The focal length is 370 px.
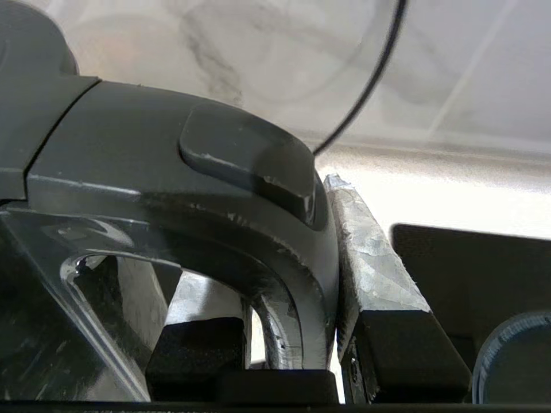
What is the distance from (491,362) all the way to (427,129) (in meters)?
0.229

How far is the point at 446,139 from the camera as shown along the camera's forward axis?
401 mm

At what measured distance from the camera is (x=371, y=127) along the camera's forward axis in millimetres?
392

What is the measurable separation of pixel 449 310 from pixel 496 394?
0.254ft

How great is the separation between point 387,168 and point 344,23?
0.600ft

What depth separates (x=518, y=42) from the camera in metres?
0.300

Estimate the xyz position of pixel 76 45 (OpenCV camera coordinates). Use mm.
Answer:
(-181, -147, 329)

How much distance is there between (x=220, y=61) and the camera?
33.3cm

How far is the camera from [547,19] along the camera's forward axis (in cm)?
28.3

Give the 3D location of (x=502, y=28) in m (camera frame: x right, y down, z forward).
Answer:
(0.170, -0.134, 0.291)

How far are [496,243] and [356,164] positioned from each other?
0.553ft

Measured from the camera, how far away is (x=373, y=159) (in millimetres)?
426

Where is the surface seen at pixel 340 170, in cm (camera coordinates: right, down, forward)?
(7.3, -4.2, 43.1)

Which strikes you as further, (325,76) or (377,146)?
(377,146)

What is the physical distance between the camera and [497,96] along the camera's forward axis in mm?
347

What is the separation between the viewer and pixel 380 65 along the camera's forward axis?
0.307m

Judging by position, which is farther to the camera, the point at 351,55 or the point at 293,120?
the point at 293,120

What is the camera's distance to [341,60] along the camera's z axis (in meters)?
0.324

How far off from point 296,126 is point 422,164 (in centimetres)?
14.8

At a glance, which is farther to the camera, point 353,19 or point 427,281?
point 427,281

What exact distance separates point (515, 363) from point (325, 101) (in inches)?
11.78
